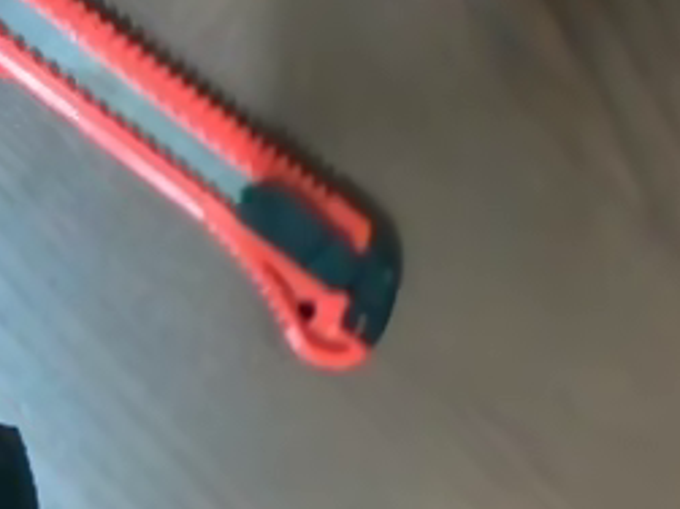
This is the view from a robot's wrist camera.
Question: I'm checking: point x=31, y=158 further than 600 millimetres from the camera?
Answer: no

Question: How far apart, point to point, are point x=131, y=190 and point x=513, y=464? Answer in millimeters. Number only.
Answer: 132

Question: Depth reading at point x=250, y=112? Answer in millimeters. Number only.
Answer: 229

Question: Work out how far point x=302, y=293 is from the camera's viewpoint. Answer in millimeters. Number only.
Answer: 230

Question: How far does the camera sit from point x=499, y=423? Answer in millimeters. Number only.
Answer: 255

